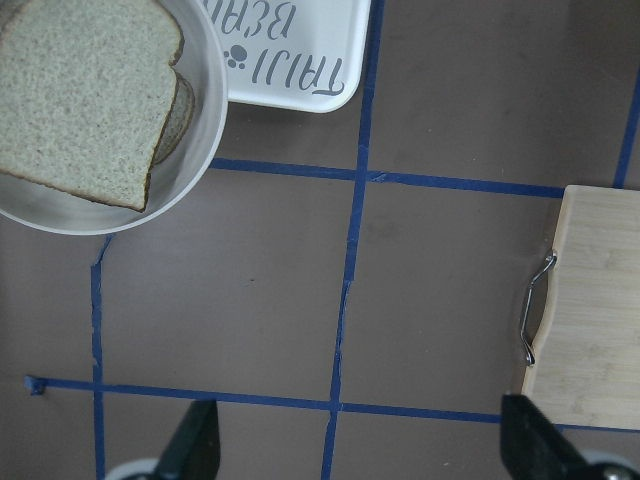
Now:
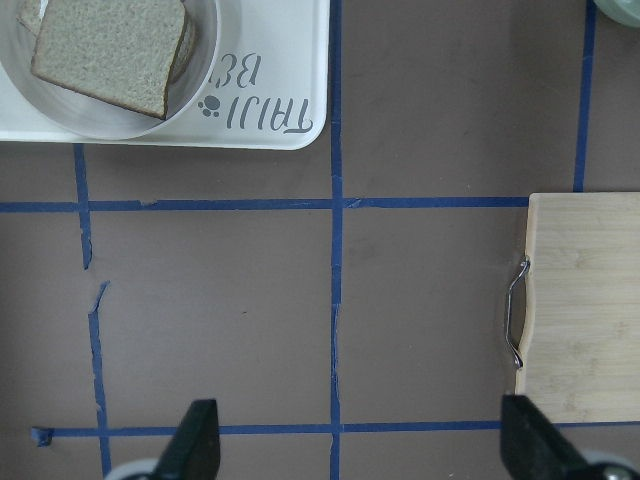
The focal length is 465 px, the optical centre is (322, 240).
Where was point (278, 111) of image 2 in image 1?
[308, 69]
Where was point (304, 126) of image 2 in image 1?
[335, 88]
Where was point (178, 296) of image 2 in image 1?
[185, 256]
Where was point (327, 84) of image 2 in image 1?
[364, 45]
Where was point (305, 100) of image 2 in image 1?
[339, 60]
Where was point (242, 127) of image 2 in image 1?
[268, 83]
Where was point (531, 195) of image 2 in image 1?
[567, 187]
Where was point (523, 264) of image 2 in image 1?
[549, 259]
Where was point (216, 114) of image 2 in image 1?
[242, 66]
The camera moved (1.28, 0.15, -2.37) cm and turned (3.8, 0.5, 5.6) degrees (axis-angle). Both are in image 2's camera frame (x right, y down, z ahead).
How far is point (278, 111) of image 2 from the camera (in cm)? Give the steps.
Same point in image 1: (308, 69)
Lens distortion: small
With the camera's turn undone = (308, 69) rotated by (-3.8, -0.5, -5.6) degrees = (290, 105)
Parallax in x = 290 - 278 = 12 px
Pixels from centre = 290 - 322 = -32 px
Depth = (focal length * move right - pixels from centre * move ahead) / parallax = (465 * 1.28 - (-32) * (-2.37)) / 12 = (595.2 - 75.84) / 12 = 519.36 / 12 = 43.3 cm
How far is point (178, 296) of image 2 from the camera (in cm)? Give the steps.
Same point in image 1: (185, 256)
Lens distortion: small
With the camera's turn undone = (185, 256) rotated by (-3.8, -0.5, -5.6) degrees = (184, 301)
Parallax in x = 184 - 178 = 6 px, too small to triangulate
Estimated depth ≈ 46.2 cm
